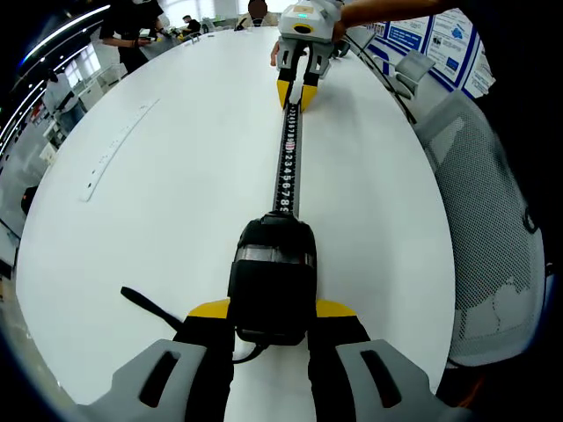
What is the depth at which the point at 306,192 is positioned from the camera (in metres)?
0.205

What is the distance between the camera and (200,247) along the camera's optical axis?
6.93 inches

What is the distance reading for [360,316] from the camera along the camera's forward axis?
0.149 meters

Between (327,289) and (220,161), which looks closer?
(327,289)

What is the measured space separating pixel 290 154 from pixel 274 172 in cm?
3.3

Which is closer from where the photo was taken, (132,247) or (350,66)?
(132,247)

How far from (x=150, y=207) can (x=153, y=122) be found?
0.700 ft

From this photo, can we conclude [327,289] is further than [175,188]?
No

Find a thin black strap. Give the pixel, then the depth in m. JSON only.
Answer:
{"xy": [144, 303], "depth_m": 0.142}

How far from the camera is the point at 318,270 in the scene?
0.169 metres

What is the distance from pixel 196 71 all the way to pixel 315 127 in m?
0.451

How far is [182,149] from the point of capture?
23.7cm

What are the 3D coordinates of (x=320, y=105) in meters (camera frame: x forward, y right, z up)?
(0.288, 0.079, 0.196)

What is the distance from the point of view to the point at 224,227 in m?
0.186

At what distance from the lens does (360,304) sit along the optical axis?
15.4cm

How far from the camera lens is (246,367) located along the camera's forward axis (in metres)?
0.126

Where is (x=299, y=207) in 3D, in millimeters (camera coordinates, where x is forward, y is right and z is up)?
(196, 24, 7)

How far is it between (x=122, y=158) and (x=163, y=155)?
0.106 m
